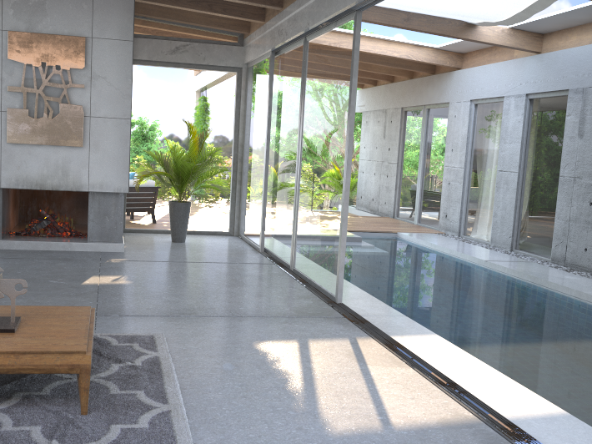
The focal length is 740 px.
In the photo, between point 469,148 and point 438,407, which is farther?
point 469,148

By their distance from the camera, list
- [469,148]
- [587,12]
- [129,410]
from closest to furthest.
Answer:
[129,410] < [587,12] < [469,148]

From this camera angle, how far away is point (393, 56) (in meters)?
13.7

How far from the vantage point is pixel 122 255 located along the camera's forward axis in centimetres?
923

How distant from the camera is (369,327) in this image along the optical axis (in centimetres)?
620

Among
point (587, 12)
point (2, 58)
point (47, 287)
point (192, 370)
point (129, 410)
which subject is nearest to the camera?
point (129, 410)

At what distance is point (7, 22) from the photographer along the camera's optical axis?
8892 millimetres

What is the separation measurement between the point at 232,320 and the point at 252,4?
179 inches

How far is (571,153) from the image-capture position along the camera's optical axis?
10.5 metres

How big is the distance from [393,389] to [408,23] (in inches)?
297

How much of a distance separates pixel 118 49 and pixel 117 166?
1.46 m

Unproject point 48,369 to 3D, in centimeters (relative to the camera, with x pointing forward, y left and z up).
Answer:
(372, 127, -75)

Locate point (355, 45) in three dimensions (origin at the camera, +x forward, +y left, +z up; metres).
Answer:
(6.86, -0.54, 1.62)

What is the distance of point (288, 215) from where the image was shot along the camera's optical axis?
9.12m

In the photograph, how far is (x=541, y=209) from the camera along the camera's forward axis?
11.3m

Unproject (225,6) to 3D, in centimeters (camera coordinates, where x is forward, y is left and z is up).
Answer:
(997, 95, 289)

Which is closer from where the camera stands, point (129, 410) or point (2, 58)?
point (129, 410)

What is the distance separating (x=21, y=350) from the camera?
3701mm

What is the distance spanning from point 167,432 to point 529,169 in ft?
30.5

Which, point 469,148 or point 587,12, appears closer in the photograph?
point 587,12

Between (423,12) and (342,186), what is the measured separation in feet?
15.2

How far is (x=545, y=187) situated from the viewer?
36.9 ft

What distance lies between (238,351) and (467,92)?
967 cm
